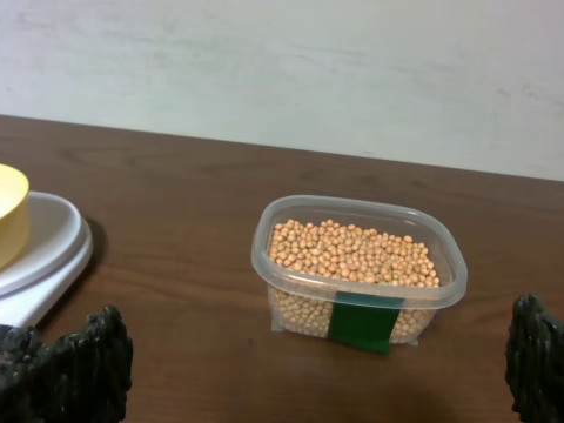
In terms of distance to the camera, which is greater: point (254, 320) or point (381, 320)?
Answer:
point (254, 320)
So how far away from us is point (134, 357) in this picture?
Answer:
278 millimeters
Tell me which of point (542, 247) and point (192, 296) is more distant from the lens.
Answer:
point (542, 247)
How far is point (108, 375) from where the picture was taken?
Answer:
92 millimeters
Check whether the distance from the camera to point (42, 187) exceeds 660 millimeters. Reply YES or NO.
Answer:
NO
